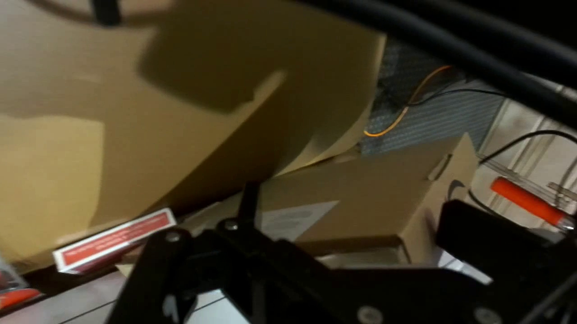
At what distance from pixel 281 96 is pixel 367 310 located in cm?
23.3

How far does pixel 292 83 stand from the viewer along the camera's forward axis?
0.930 ft

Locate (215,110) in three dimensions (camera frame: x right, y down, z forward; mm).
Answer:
(-58, -41, 257)

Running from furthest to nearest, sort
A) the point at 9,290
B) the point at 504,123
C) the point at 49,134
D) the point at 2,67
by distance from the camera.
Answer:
the point at 504,123, the point at 9,290, the point at 49,134, the point at 2,67

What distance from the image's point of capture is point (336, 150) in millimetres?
384

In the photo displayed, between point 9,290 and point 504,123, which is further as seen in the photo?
point 504,123

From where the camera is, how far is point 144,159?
249 mm

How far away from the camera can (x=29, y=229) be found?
0.230 metres

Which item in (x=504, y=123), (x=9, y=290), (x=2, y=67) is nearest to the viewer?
(x=2, y=67)

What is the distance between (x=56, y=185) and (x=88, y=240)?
0.064 metres

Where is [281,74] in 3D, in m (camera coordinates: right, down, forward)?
(-0.007, -0.072, 0.271)

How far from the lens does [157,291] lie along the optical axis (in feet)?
0.276

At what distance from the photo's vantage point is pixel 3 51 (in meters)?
0.167

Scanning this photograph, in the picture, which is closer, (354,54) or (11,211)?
(11,211)

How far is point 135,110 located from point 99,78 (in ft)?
0.099

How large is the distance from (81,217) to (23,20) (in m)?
0.142

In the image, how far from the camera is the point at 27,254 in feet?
0.791

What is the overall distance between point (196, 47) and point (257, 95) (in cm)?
6.6

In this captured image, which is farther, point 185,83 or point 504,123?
point 504,123

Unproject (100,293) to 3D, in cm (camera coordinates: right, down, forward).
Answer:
(-17.1, 11.8, 29.8)

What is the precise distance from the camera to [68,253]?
10.20 inches

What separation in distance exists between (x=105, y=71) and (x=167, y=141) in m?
0.067

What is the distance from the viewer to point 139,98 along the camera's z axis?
21.8cm
